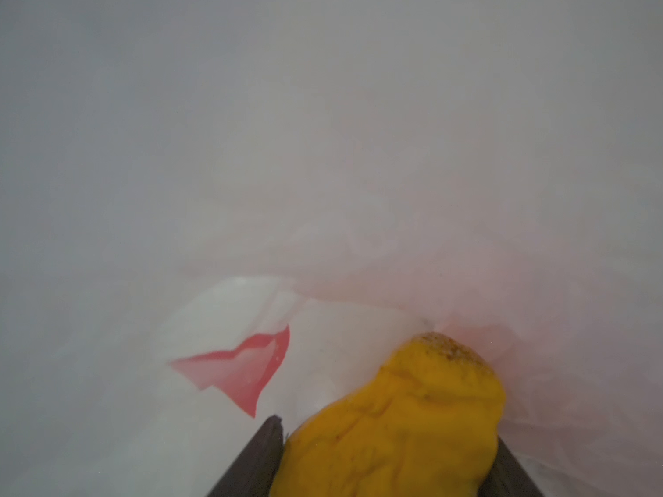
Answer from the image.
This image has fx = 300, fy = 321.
**What's the depth of point x=14, y=243 in this frame, in m?**
0.21m

**Range to point x=120, y=108, in m?**
0.19m

**depth of point x=122, y=123
Give it in m.**
0.20m

